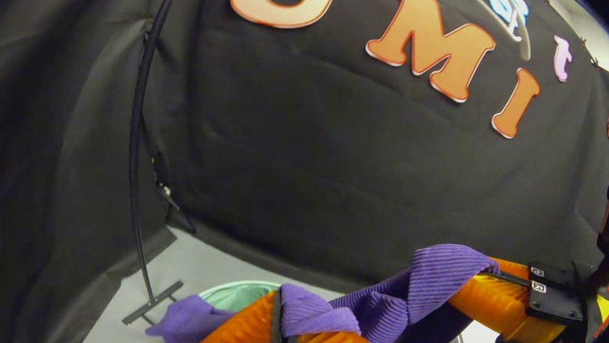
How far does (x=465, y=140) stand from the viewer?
0.662 m

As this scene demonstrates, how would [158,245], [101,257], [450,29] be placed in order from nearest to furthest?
[450,29] → [101,257] → [158,245]

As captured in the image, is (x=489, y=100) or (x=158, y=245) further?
(x=158, y=245)

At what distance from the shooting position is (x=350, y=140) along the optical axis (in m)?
0.724

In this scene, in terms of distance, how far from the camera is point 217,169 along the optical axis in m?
0.851

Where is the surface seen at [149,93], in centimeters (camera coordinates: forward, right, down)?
(68.2, -51.9, -30.9)

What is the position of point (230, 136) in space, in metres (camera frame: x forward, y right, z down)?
(0.777, -0.241, -0.133)

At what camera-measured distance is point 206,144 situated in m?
0.805

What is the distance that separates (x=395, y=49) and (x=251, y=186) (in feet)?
2.252

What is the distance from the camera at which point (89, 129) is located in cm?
50.3

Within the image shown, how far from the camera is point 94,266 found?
580 millimetres

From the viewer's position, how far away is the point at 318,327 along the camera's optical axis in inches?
3.75

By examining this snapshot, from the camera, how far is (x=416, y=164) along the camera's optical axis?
72.7 cm

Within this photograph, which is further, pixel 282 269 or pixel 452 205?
pixel 282 269

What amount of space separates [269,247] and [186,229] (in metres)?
0.392

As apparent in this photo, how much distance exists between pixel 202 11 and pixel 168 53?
19.0 cm

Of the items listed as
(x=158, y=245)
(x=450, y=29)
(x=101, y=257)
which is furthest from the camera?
(x=158, y=245)

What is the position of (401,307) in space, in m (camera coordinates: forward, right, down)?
(0.118, 0.060, 0.091)

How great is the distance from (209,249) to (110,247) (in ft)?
1.419

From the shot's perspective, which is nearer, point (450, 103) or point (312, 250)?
point (450, 103)

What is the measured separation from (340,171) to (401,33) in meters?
0.512

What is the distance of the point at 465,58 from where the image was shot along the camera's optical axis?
53.1 centimetres

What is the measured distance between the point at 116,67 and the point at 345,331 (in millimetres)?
837
